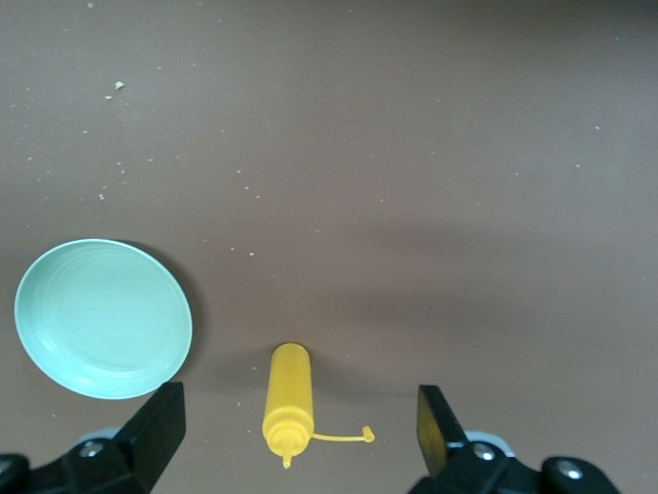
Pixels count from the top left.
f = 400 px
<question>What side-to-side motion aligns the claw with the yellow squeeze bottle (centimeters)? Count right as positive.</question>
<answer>-2.6</answer>
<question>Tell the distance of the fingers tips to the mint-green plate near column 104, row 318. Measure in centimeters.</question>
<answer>40.8</answer>
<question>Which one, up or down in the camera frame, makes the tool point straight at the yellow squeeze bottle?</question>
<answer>down</answer>
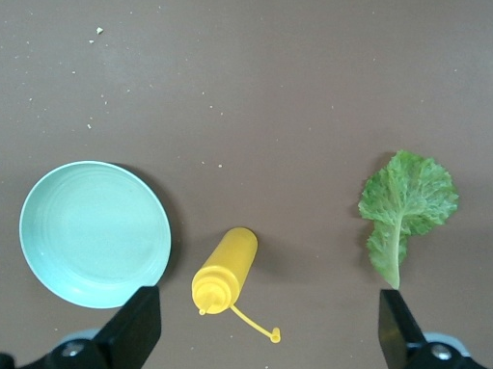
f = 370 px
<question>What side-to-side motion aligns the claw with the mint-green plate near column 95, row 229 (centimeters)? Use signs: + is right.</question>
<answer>-26.0</answer>
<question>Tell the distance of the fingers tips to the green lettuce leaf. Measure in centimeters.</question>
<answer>34.3</answer>
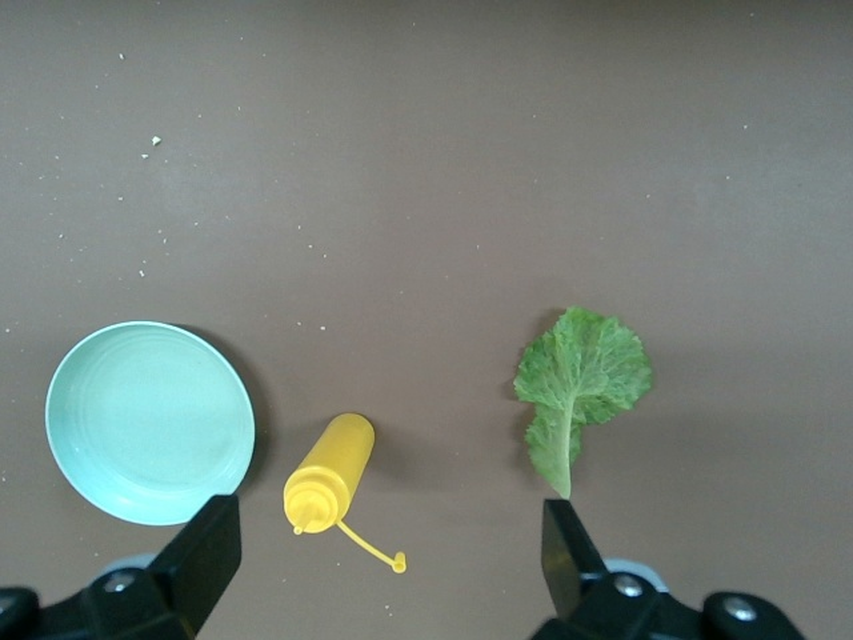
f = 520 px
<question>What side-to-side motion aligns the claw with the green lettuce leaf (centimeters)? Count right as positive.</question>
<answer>15.5</answer>
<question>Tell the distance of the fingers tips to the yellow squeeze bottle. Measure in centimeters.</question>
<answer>20.8</answer>
